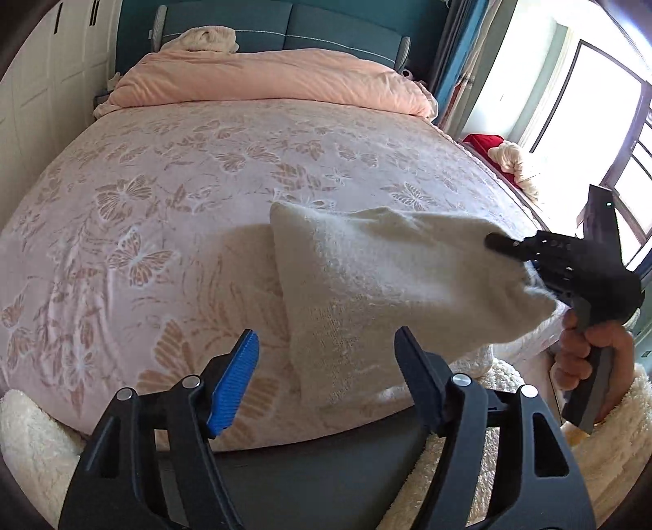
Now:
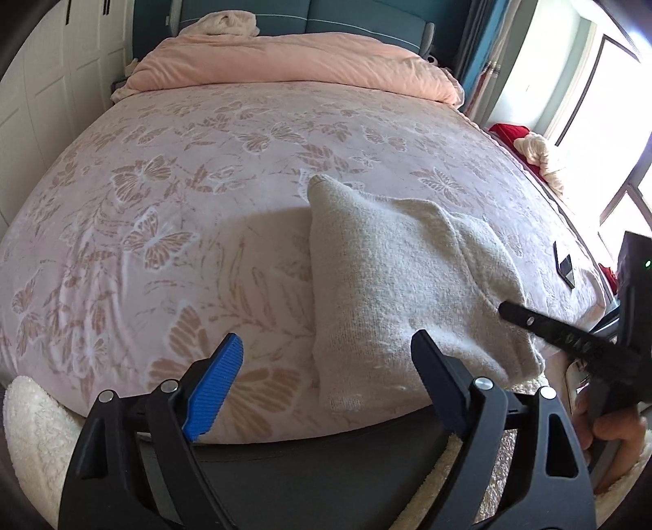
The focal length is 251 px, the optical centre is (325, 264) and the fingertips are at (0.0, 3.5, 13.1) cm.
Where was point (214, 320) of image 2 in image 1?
[196, 333]
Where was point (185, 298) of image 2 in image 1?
[168, 313]
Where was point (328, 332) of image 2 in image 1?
[300, 341]
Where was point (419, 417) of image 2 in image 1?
[396, 421]
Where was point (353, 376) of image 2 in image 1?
[332, 379]
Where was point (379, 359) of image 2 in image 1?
[353, 363]
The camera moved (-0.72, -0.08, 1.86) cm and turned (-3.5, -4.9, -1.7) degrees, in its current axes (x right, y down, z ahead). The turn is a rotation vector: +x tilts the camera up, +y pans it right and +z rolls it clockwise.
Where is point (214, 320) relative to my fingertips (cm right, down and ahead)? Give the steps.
In image 1: (196, 333)
Lens distortion: too large to triangulate
Estimated depth ≈ 22.4 cm
Right of the camera ≈ -10.8 cm
Down from the camera ≈ 5.5 cm
Offset = (right, down, depth) − fingertips = (-10.8, 5.5, 22.4) − (0.0, 3.5, 13.1) = (-10.8, 2.0, 9.3) cm
Between the fingers? no
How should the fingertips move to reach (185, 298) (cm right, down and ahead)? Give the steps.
In image 1: (168, 313)
Lens distortion: too large to triangulate
Estimated depth ≈ 22.9 cm
Right of the camera ≈ -14.5 cm
Down from the camera ≈ 3.5 cm
Offset = (right, down, depth) − fingertips = (-14.5, 3.5, 22.9) − (0.0, 3.5, 13.1) = (-14.5, 0.0, 9.8) cm
Between the fingers? no
